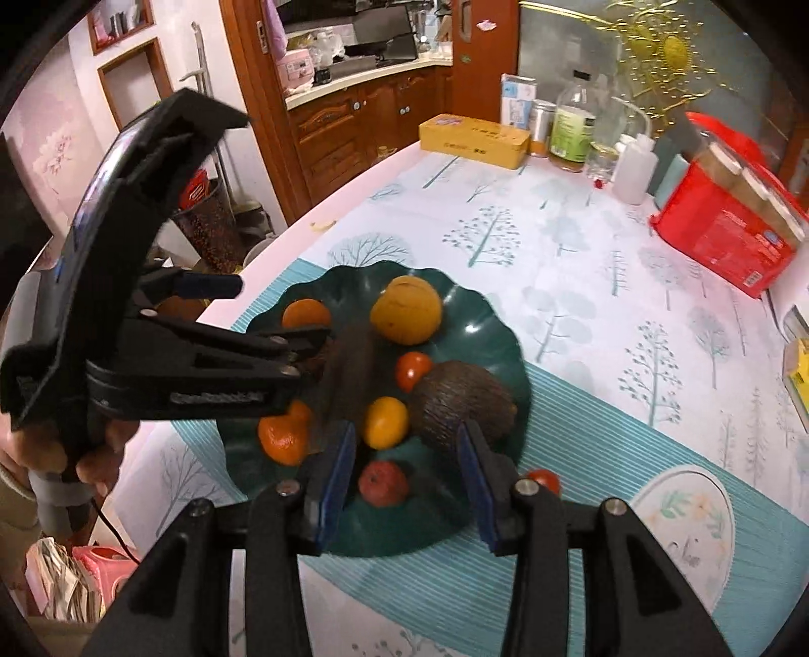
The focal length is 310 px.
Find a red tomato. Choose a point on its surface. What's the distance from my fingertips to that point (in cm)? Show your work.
Where the fingertips would meet: at (408, 432), depth ≈ 12.9 cm
Red tomato: at (411, 366), depth ≈ 21.7 cm
Forward = object depth - fingertip depth = 21.7 - 12.9 = 8.8 cm
Right of the fingertips ≈ 0.3 cm
Down from the fingertips ≈ -2.4 cm
Distance = √(forward² + right² + down²) = √(8.8² + 0.3² + (-2.4)²) = 9.1 cm
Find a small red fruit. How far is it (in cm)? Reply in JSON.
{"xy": [383, 482], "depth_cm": 17.6}
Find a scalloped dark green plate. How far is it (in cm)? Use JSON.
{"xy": [436, 512], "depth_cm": 17.6}
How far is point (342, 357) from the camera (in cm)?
19.1
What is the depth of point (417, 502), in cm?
18.6
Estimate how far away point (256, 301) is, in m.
0.300
